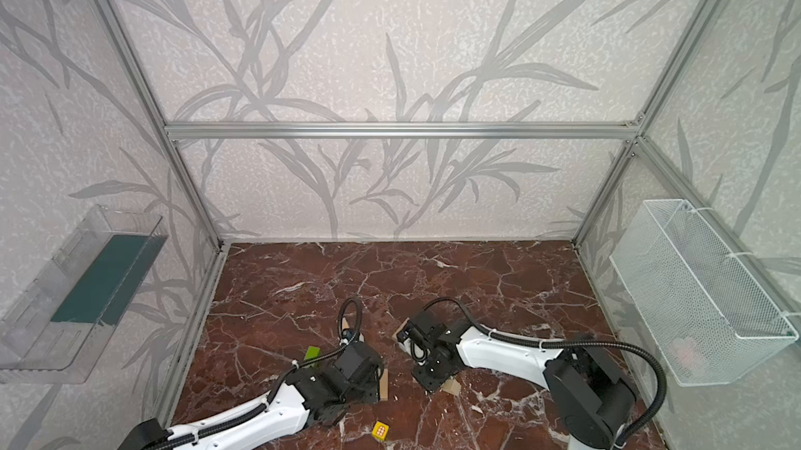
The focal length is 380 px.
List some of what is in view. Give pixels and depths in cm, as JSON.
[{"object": "white wire mesh basket", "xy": [708, 315], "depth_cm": 64.6}]
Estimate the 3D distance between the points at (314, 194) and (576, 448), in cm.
91.3
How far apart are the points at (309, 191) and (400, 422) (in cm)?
69.5
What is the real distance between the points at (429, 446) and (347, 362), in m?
0.348
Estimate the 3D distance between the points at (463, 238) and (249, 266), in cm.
69.5
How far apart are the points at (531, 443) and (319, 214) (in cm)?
85.6
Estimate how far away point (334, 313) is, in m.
1.064
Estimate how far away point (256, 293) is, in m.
1.118
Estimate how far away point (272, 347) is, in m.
0.999
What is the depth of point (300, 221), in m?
1.224
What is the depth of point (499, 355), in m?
0.596
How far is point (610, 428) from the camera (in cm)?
48.3
